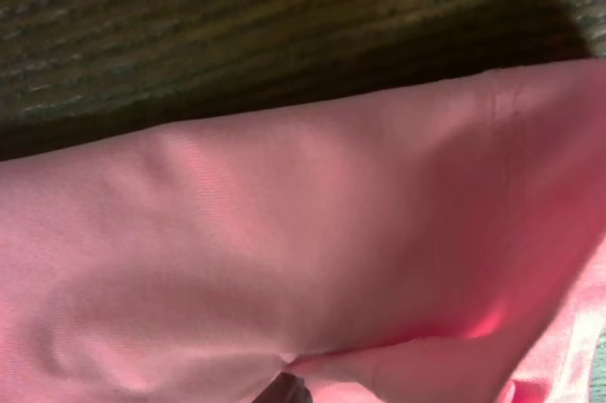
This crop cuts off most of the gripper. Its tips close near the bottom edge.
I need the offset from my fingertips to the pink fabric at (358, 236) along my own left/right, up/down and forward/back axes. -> 0.0 centimetres to the left, 3.9 centimetres up, 0.2 centimetres back
